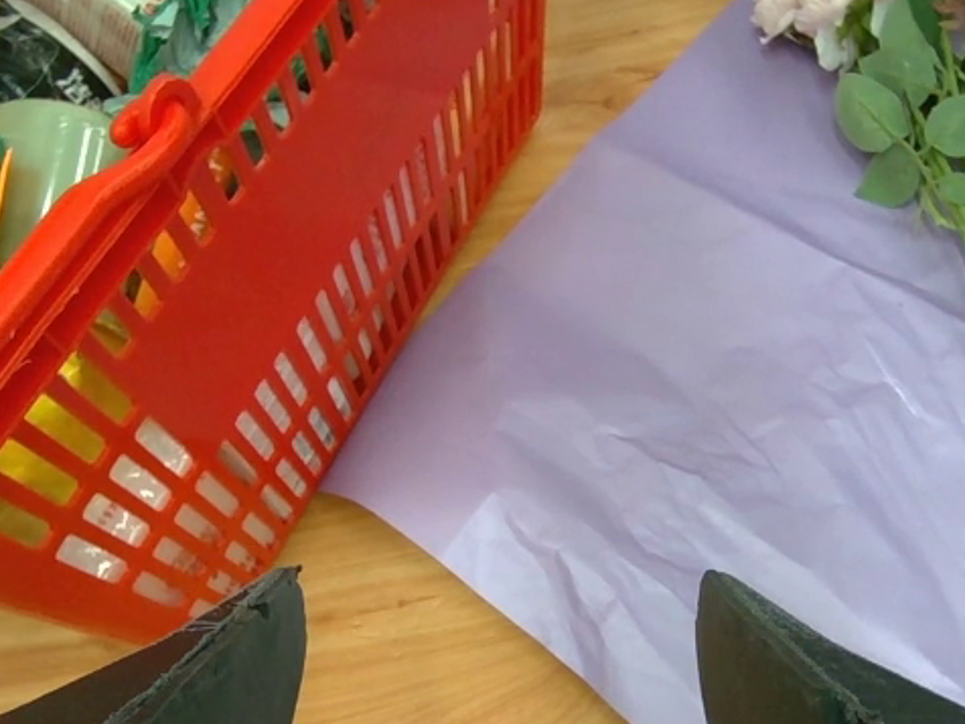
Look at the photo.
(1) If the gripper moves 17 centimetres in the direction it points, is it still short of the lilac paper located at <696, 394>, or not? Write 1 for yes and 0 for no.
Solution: 1
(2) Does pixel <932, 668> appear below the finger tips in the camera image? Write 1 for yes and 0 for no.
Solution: 1
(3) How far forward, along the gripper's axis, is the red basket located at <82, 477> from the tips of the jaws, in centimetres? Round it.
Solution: 9
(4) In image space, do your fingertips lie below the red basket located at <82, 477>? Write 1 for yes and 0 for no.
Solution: 1
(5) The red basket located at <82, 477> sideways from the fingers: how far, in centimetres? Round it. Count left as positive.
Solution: 13
